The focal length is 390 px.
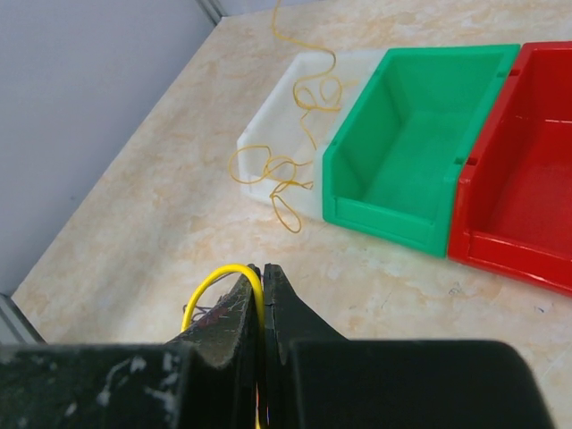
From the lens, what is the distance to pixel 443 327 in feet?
1.002

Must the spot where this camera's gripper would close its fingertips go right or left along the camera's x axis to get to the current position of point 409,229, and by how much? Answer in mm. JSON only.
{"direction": "right", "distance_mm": 110}

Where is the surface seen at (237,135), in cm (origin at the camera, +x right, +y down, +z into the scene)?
(-7.4, -11.9, 58.0)

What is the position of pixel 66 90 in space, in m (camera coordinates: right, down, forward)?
(-0.401, -0.226, 0.691)

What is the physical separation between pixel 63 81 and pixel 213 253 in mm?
475

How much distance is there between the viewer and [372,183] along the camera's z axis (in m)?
0.407

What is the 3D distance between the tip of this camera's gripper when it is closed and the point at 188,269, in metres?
0.350

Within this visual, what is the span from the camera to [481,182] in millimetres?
291

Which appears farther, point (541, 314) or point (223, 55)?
point (223, 55)

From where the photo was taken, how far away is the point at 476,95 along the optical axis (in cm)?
37.3

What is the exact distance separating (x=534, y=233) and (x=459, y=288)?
72mm

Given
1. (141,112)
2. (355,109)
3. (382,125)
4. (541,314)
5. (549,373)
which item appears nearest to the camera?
(549,373)

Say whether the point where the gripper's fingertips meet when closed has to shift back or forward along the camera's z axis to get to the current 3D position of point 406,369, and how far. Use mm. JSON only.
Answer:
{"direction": "back", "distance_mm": 116}

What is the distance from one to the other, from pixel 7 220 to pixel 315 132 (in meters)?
0.567

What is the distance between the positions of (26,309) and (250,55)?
0.572 m

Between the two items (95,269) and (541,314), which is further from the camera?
(95,269)

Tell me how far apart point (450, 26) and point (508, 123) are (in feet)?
0.823

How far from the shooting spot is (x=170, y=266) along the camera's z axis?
1.623 ft

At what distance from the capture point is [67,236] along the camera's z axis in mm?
663

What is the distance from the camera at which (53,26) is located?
655 mm

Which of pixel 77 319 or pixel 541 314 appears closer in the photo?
pixel 541 314

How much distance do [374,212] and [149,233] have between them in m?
0.348

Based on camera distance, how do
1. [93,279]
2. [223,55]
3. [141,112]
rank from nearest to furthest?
[93,279] < [223,55] < [141,112]

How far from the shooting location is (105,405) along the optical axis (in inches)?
1.17

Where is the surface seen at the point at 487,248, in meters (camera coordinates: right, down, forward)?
(0.146, 0.025, 0.282)

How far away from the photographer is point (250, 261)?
43.6cm

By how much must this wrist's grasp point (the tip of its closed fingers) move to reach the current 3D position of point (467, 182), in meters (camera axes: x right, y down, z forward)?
(0.136, -0.044, 0.126)
